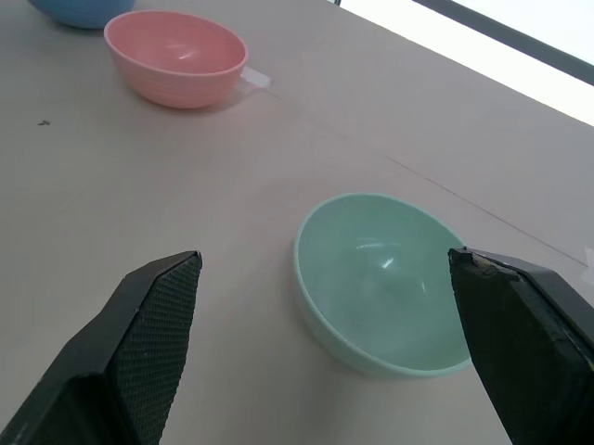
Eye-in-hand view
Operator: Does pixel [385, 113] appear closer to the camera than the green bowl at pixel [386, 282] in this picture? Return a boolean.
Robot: false
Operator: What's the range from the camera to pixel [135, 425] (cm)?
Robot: The camera is 6.3 cm from pixel [135, 425].
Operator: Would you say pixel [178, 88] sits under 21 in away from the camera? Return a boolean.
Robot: true
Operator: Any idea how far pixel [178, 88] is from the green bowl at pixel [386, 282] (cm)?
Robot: My estimate is 25.1 cm.
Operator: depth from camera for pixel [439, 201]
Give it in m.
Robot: Approximately 0.392 m.
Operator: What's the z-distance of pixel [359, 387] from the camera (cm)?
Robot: Roughly 23.2 cm from the viewpoint.
